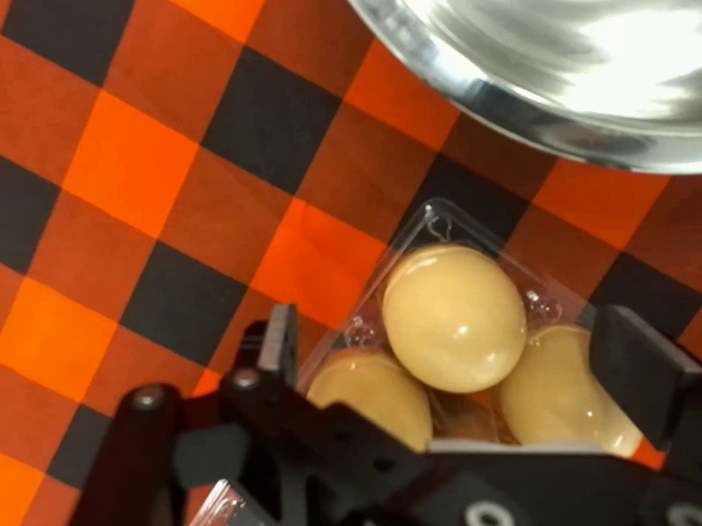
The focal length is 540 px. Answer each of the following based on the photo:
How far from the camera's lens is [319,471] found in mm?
88

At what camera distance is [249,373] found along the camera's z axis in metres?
0.115

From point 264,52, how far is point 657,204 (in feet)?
0.517

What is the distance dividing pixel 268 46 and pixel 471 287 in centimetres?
11.3

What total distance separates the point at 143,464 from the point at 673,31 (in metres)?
0.202

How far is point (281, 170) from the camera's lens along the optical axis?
204mm

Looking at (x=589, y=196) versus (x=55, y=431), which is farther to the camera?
(x=55, y=431)

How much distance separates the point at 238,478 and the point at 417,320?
0.233 ft

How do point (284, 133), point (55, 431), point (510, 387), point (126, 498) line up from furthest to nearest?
point (55, 431), point (284, 133), point (510, 387), point (126, 498)

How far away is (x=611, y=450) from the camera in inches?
6.32

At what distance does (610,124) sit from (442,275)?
6.3 cm

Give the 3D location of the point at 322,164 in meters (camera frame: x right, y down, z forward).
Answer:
(-0.011, -0.037, 0.203)

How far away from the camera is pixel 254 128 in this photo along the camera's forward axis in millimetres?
201

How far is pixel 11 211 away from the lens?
0.209 meters

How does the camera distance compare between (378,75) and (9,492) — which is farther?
(9,492)

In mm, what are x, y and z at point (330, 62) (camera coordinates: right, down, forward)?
(-8, -73, 196)

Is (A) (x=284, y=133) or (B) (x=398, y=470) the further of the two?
(A) (x=284, y=133)

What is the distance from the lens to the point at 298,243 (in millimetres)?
210

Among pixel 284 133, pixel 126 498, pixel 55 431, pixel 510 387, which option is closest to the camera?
pixel 126 498

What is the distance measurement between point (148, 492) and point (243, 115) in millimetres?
148

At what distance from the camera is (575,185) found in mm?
204

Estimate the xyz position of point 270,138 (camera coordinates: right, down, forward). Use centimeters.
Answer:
(-3.0, -4.7, 20.2)

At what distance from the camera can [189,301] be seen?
216 mm
